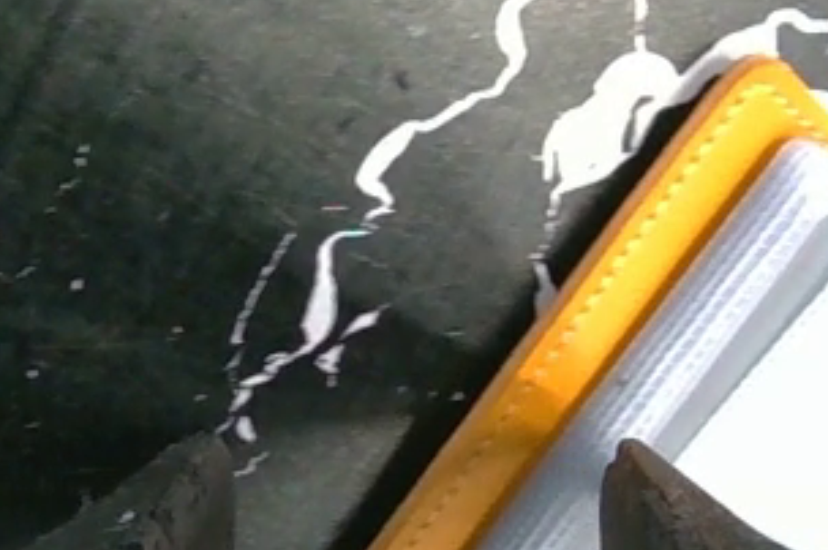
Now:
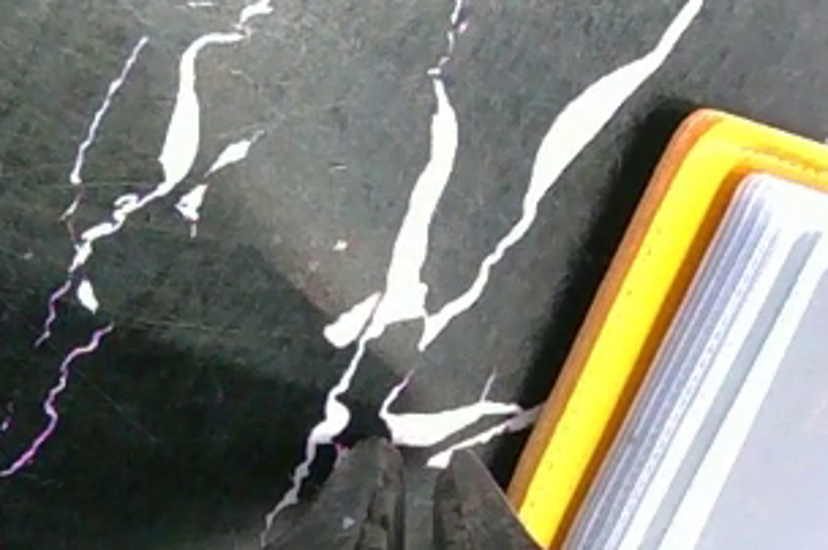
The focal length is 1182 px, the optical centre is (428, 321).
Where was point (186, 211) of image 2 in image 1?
[325, 366]
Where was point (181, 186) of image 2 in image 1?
[320, 347]
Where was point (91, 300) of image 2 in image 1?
[249, 433]
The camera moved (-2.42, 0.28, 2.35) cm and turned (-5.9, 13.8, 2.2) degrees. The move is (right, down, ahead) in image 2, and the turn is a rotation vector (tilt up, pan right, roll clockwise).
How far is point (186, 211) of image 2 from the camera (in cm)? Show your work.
Same point in image 1: (325, 366)
Lens distortion: small
Corrected for the turn = (325, 366) rotated by (5.9, -13.8, -2.2) degrees = (25, 253)
Shift in x = 25 - 186 = -161 px
Pixels from centre = 25 - 428 = -403 px
Depth = (focal length * move right - pixels from centre * move ahead) / shift = (1182 * (-2.42) - (-403) * 2.35) / (-161) = (-2860.44 - (-947.05)) / (-161) = -1913.39 / (-161) = 11.9 cm
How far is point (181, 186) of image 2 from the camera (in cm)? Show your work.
Same point in image 1: (320, 347)
Lens distortion: small
Corrected for the turn = (320, 347) rotated by (5.9, -13.8, -2.2) degrees = (18, 233)
Shift in x = 18 - 181 = -163 px
Pixels from centre = 18 - 428 = -410 px
Depth = (focal length * move right - pixels from centre * move ahead) / shift = (1182 * (-2.42) - (-410) * 2.35) / (-163) = (-2860.44 - (-963.5)) / (-163) = -1896.94 / (-163) = 11.6 cm
